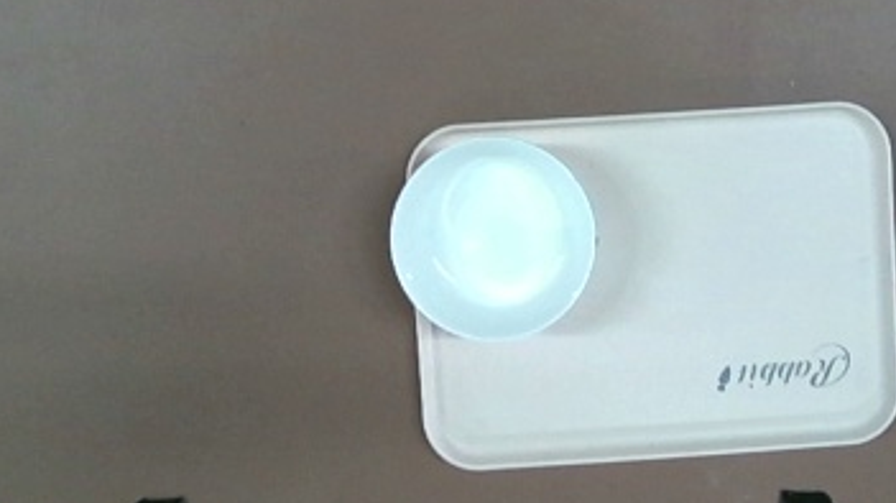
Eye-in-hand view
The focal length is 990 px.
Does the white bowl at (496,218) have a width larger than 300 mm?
No.
